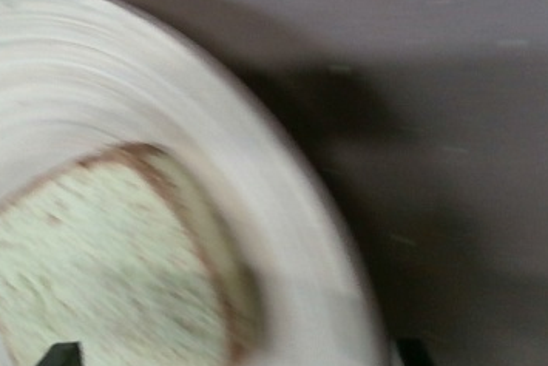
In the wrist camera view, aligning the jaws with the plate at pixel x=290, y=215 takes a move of 16 mm to the right and 29 mm up.
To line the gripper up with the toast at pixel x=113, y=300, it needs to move 60 mm to the left.
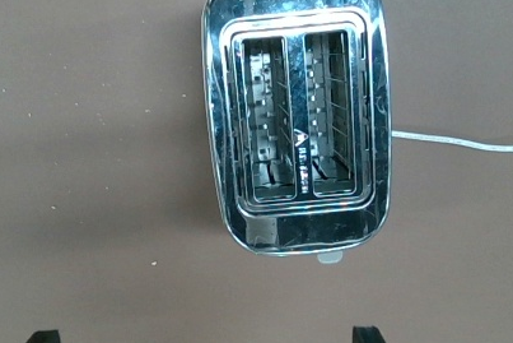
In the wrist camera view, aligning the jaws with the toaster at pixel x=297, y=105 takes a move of 61 mm to the right and 74 mm up.
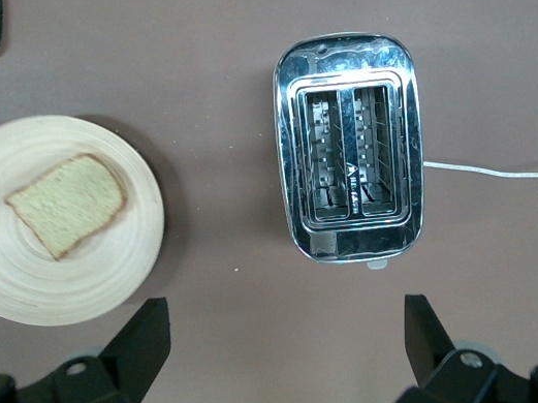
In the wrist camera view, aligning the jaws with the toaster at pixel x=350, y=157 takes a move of 53 mm to the right and 29 mm up.
